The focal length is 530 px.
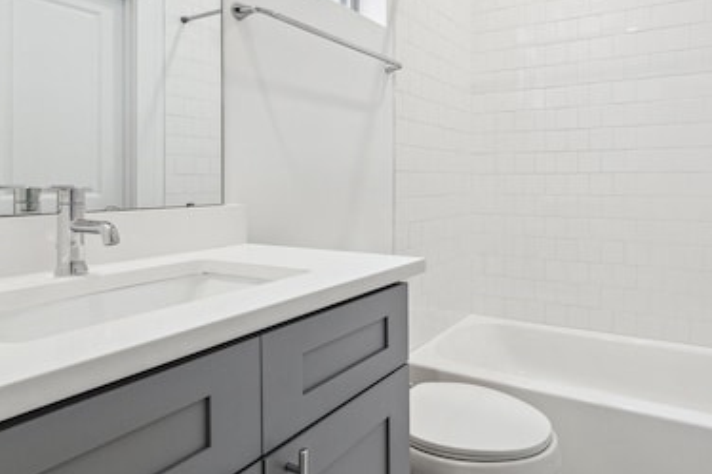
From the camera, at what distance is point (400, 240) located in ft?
6.93

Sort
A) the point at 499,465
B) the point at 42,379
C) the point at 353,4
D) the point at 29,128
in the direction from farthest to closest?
the point at 353,4 > the point at 499,465 > the point at 29,128 > the point at 42,379

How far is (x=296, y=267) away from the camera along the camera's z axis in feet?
3.55

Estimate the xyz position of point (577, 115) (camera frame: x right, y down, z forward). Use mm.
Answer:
(1039, -570, 2302)

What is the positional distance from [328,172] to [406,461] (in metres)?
0.95

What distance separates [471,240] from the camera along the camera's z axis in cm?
263

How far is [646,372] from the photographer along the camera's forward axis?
2.17m

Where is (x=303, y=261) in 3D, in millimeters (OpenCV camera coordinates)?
(-101, 47, 1154)

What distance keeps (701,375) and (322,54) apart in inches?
76.7

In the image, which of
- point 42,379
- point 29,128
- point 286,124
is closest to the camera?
point 42,379

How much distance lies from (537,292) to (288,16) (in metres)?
1.71

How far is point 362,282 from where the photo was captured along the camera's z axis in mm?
939

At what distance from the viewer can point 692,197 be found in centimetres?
206

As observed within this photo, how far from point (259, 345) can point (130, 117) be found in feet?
2.39

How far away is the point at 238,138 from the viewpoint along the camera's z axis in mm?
1460

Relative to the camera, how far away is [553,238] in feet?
8.02

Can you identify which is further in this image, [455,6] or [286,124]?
[455,6]

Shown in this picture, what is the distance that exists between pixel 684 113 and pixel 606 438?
136 centimetres

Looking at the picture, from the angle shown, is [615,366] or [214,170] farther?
[615,366]

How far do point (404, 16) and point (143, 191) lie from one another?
131 centimetres

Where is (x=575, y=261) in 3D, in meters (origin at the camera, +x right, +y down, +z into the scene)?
(1.04, 0.12, 2.39)

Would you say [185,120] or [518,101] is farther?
[518,101]

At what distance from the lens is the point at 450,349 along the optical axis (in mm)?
2321
